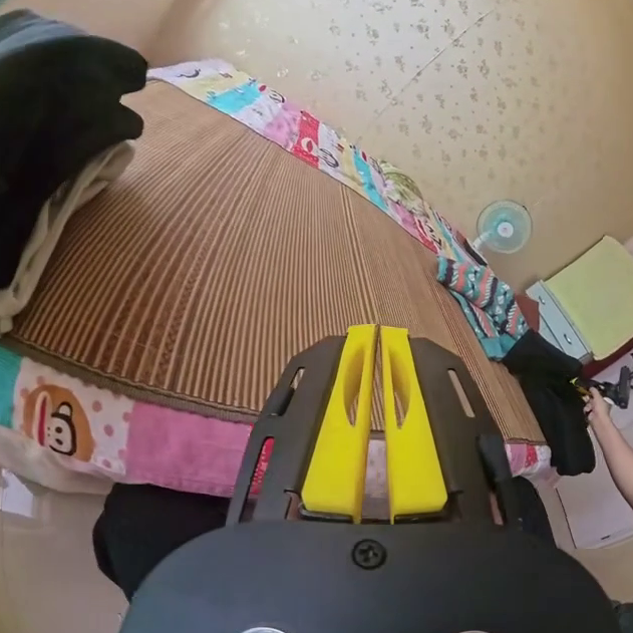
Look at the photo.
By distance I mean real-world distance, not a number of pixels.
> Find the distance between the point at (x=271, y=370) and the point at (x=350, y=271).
325 millimeters
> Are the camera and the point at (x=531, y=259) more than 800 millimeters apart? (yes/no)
Yes
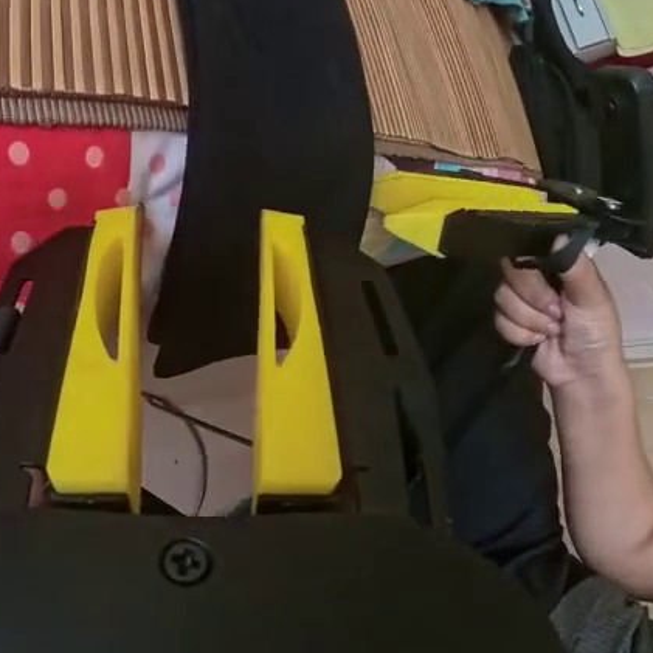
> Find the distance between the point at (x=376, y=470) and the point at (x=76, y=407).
52 millimeters
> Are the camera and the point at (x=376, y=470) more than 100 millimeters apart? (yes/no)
No
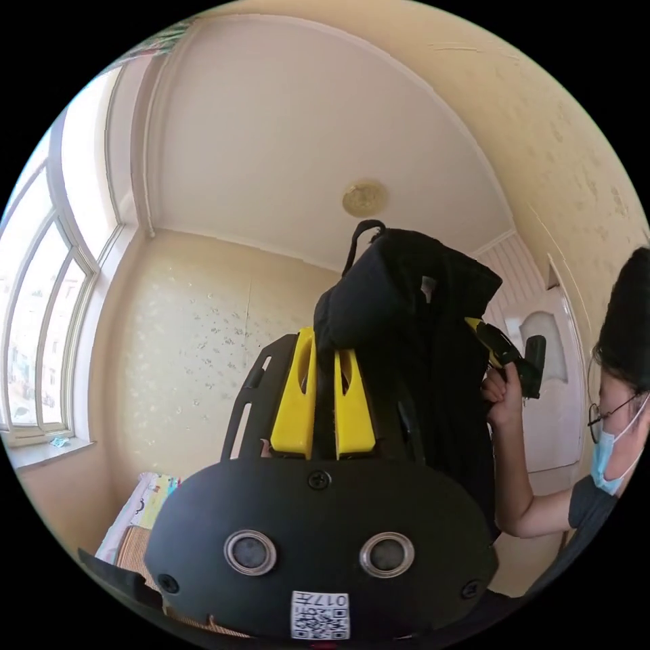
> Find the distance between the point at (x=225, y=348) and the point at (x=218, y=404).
561 millimeters
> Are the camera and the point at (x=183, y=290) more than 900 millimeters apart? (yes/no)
Yes
